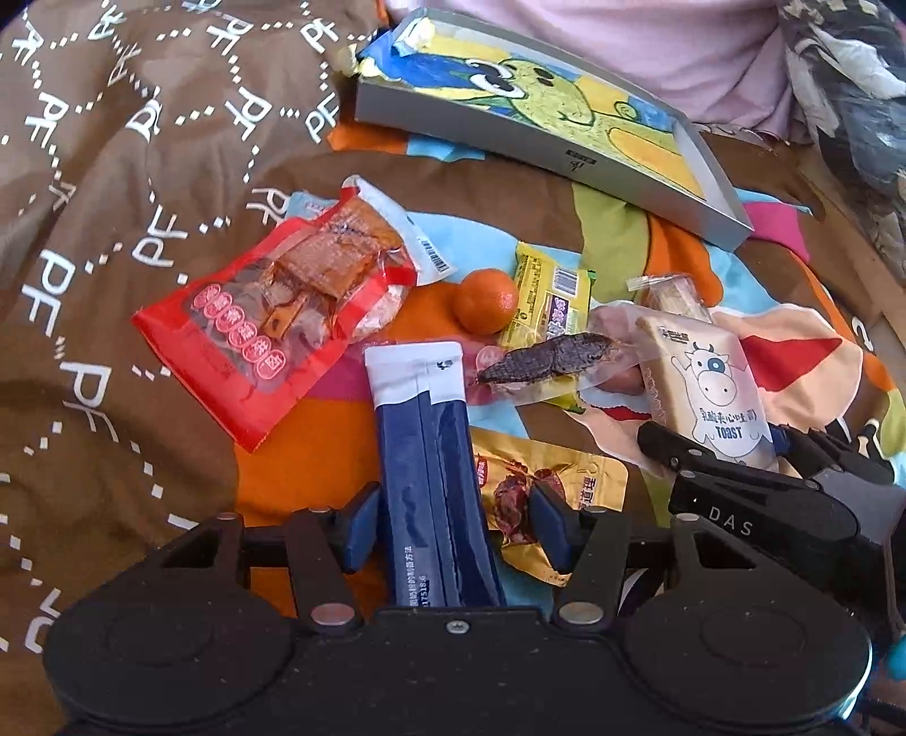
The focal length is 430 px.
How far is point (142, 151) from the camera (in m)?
0.136
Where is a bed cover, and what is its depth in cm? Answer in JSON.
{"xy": [114, 340], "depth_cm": 12.4}
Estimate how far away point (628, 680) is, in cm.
4.5
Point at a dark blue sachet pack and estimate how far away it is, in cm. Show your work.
Location: (428, 470)
Edge pixels: (381, 484), (474, 471)
Apparent span = √((474 - 381)² + (484 - 471)²) = 94 px
Real span ≈ 3.1 cm
Distance from the camera = focal length × real span / apparent span = 430 × 3.1 / 94 = 14.2 cm
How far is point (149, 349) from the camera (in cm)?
13.6
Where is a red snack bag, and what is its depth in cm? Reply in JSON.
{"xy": [272, 323], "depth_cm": 16.2}
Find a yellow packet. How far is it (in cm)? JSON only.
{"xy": [552, 295], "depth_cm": 25.2}
